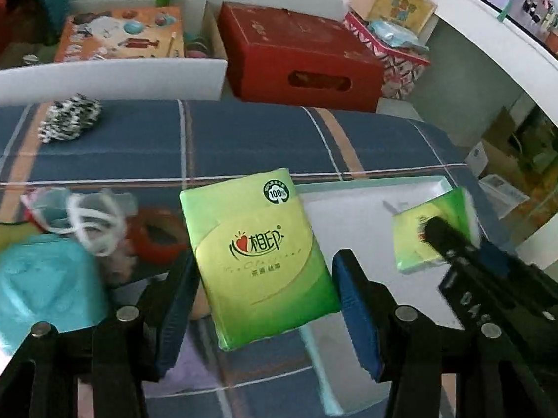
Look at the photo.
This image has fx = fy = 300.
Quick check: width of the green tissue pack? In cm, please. 4.5
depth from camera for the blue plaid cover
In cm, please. 39.8
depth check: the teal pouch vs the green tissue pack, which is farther teal pouch
